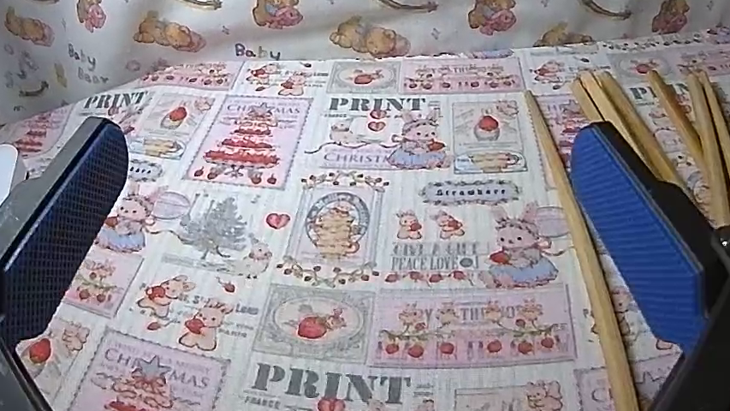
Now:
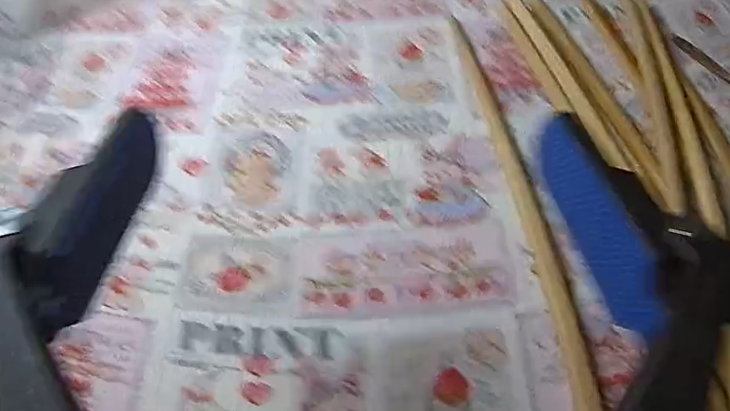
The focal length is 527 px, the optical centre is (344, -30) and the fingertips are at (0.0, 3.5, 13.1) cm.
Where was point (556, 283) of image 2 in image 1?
[615, 343]
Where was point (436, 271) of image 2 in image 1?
[505, 328]
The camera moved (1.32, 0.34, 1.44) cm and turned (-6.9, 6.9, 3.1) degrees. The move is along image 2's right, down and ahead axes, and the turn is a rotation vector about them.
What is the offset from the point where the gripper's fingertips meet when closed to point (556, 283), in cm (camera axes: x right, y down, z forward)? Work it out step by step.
In image 1: (615, 343)
Lens distortion: too large to triangulate
Estimated depth ≈ 14.4 cm
Right of the camera ≈ 7.2 cm
Down from the camera ≈ 10.5 cm
Offset = (right, down, depth) - fingertips = (7.2, 10.5, 14.4) - (0.0, 3.5, 13.1) = (7.2, 7.0, 1.3) cm
Would closing now pinch that exact spot? no
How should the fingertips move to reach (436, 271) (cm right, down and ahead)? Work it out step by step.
In image 1: (505, 328)
Lens distortion: too large to triangulate
Estimated depth ≈ 15.7 cm
Right of the camera ≈ 3.2 cm
Down from the camera ≈ 10.2 cm
Offset = (right, down, depth) - fingertips = (3.2, 10.2, 15.7) - (0.0, 3.5, 13.1) = (3.2, 6.7, 2.6) cm
Would closing now pinch that exact spot? no
